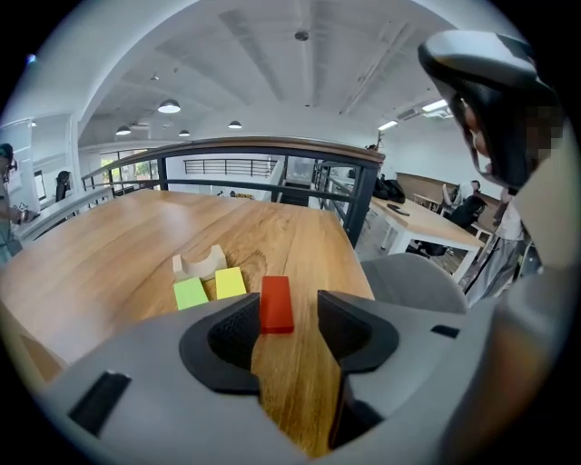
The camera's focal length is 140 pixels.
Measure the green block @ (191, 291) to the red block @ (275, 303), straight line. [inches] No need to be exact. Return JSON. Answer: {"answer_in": 3}
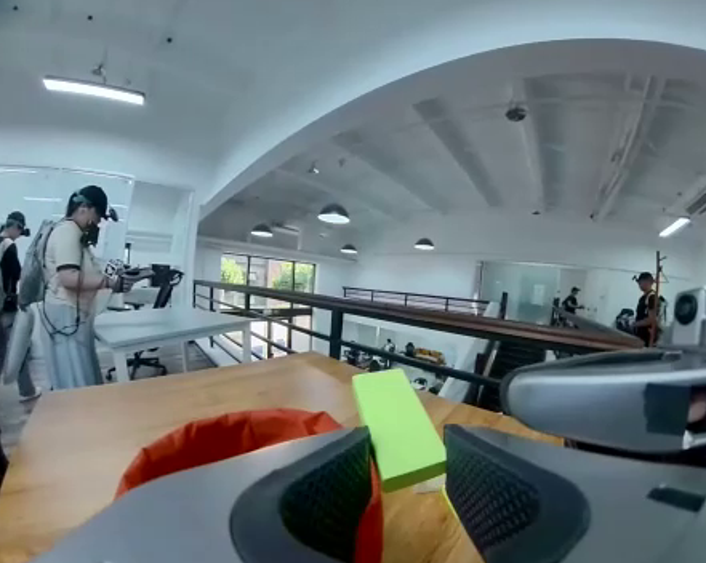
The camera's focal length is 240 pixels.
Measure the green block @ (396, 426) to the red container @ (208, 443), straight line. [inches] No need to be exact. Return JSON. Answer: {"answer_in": 7}
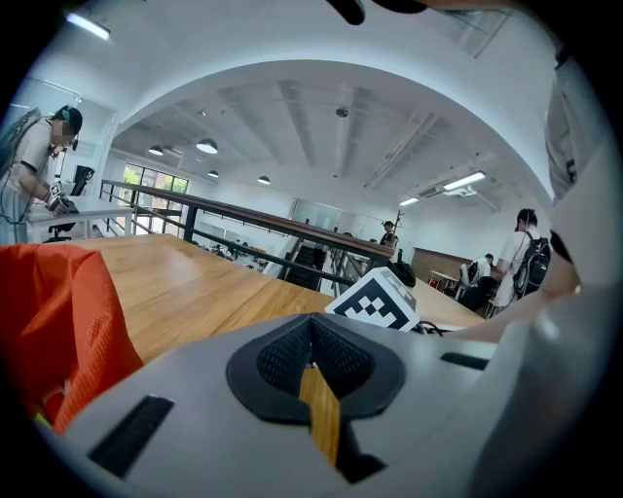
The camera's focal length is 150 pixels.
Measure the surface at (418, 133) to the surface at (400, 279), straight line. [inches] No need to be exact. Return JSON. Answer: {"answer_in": 115}
